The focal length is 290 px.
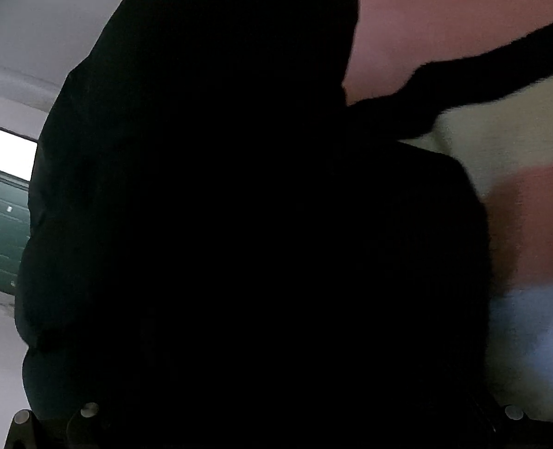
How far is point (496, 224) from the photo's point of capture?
74 mm

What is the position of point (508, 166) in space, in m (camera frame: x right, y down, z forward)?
(0.079, -0.024, 0.075)

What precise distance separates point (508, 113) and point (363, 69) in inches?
4.50

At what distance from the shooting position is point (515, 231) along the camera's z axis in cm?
6.7

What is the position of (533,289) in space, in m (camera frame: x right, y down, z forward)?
(0.074, 0.016, 0.056)

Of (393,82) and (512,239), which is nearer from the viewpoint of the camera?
(512,239)

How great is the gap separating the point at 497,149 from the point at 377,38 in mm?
150

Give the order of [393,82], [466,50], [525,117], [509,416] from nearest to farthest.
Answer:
1. [509,416]
2. [525,117]
3. [466,50]
4. [393,82]

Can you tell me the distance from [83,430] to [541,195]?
15.6 centimetres

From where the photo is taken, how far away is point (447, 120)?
0.340 feet

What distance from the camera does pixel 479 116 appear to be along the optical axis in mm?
91

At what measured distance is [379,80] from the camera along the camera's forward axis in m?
0.154

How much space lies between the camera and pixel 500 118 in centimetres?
8.2

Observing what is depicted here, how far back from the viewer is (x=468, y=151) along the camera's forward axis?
9.0 cm

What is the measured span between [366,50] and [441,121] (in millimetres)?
113

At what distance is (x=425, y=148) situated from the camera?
108 mm

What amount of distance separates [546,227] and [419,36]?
0.493 ft

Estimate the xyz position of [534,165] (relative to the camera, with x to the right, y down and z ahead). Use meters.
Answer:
(0.085, -0.025, 0.066)

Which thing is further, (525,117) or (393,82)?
(393,82)

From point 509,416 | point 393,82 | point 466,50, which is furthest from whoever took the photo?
point 393,82

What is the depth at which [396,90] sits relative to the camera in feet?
0.453
